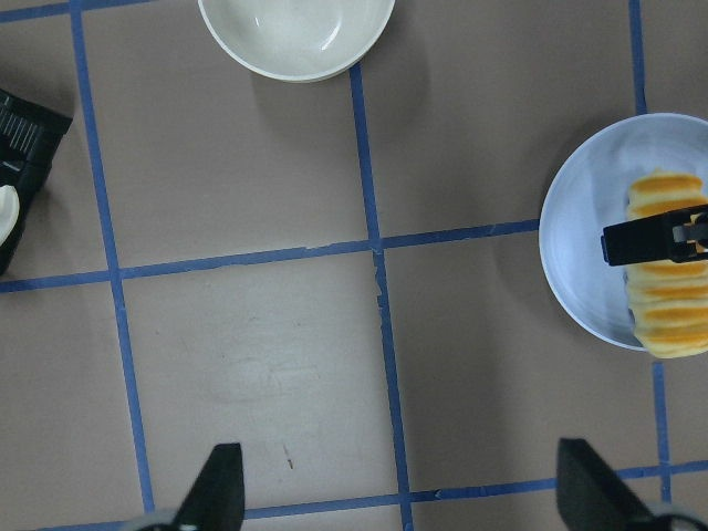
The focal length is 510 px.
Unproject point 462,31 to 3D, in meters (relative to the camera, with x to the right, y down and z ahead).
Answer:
(0.091, -0.203, 0.441)

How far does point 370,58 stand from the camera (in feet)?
1.460

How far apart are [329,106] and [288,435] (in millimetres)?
300

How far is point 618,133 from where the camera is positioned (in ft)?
1.398

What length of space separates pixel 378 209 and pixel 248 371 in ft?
0.622

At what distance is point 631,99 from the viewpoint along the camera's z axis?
444 mm

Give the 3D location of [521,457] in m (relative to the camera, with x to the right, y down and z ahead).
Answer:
(0.152, 0.175, 0.472)

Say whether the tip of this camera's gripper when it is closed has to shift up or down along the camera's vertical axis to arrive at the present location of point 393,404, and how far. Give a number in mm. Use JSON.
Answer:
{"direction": "down", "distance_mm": 68}

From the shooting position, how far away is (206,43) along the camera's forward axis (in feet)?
1.467

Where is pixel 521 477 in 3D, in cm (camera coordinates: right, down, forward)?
(15.2, 19.4, 47.4)

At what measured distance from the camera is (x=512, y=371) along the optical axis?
1.529 ft

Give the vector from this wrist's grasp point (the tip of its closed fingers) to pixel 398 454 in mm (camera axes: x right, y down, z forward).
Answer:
(26, 115, 314)

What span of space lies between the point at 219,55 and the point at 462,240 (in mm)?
268

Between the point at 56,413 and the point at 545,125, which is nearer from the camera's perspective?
the point at 545,125

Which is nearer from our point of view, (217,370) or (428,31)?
(428,31)

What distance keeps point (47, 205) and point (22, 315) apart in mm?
105

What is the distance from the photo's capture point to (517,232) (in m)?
0.455

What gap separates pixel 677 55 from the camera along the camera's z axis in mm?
440

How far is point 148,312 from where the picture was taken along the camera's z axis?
46.9cm

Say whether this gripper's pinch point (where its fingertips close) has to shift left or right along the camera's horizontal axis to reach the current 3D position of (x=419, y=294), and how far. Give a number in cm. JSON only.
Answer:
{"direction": "right", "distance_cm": 4.4}

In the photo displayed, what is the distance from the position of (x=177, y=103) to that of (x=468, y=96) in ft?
0.837

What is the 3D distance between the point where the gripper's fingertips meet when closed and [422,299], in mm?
306

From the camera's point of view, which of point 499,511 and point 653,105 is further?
point 499,511

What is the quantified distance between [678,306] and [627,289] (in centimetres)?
4.4

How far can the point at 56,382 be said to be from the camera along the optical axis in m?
0.476
